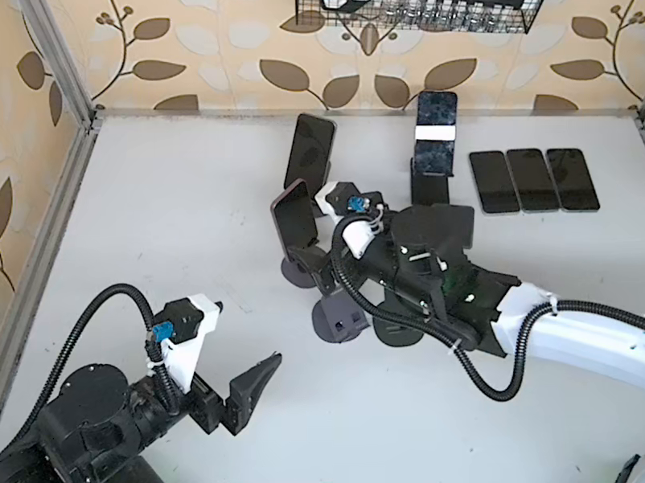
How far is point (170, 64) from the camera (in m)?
1.175
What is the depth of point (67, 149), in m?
1.241
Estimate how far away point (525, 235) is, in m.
1.054
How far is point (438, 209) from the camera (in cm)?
93.5
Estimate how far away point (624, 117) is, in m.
1.232
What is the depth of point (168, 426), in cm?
57.3
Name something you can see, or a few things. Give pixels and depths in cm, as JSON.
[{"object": "front right black phone", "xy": [495, 183], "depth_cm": 110.8}, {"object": "green front left phone", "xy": [536, 187], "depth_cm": 110.6}, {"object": "back right phone", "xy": [437, 111], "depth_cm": 103.0}]
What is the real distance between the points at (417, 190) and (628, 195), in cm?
39.1
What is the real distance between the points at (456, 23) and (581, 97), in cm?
47.3
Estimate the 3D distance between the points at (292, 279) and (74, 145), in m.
0.593
